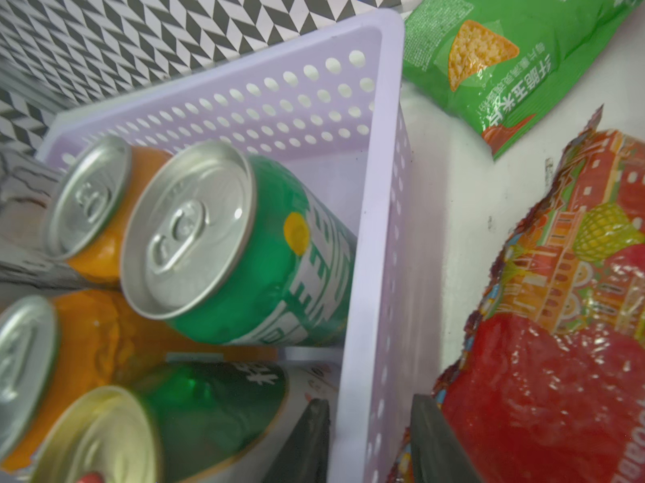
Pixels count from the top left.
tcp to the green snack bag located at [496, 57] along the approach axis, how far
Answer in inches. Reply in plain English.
Depth-wise, along the approach, the green snack bag located at [496, 57] lies in front of the fingers by 5.3 in.
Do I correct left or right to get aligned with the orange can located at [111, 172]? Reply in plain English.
The orange can located at [111, 172] is positioned to the gripper's left.
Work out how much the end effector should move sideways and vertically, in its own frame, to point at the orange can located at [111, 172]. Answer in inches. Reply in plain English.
The in-plane displacement from the gripper axis to the orange can located at [111, 172] amounts to 4.0 in left and 2.6 in up.
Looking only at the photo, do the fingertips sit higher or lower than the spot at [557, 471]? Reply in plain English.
In the photo, the fingertips appear higher than the spot at [557, 471].
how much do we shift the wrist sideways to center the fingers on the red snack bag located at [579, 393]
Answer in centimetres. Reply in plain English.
Relative to the jaws, the side-to-side position of the red snack bag located at [579, 393] is 8.0 cm right.
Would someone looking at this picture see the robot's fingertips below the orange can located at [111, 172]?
Yes.
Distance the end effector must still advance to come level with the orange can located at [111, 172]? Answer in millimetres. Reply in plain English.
The axial distance from the jaws to the orange can located at [111, 172] is 51 mm.
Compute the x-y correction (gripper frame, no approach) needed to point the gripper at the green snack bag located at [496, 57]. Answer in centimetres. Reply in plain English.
To center the green snack bag located at [496, 57] on the tool axis, the gripper moves 8.3 cm right and 11.4 cm up.
